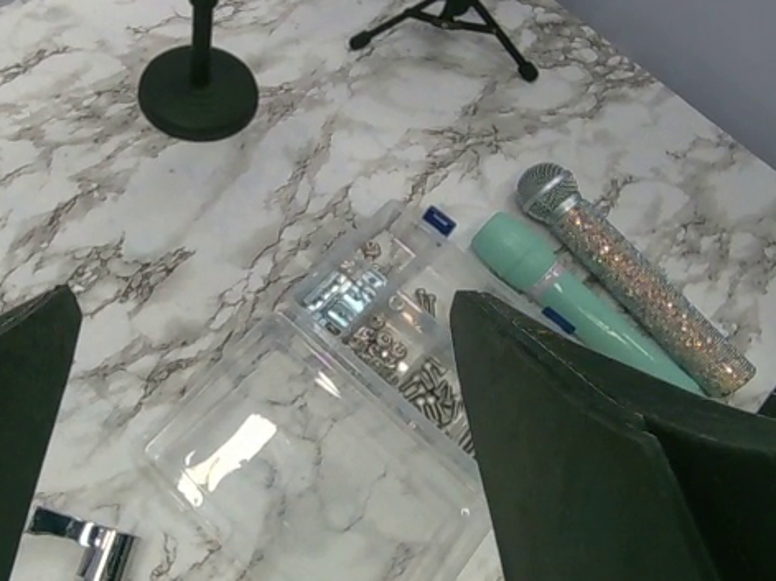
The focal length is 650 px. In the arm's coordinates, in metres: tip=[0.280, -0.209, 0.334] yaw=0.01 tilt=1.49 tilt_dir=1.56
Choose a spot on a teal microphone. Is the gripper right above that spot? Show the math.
Teal microphone: pixel (509, 246)
Where the gripper would land: (214, 545)
Error right in the image ≈ 0.219 m
Error up in the image ≈ 0.215 m
Image right, in the arm's axes = (cos(yaw), sin(yaw)) = (cos(0.01), sin(0.01)) = (1.000, 0.010)
Image up, in the arm's axes = (-sin(yaw), cos(yaw)) = (-0.010, 1.000)
Move = error right * image right + error up * image up = 0.219 * (1.000, 0.010) + 0.215 * (-0.010, 1.000) = (0.217, 0.217) m
New position = tip + move = (0.280, -0.209) + (0.217, 0.217) = (0.497, 0.008) m
Length of the move = sqrt(0.217^2 + 0.217^2) = 0.307 m
Lined up (within 0.02 m)? 0.307 >= 0.02, so no
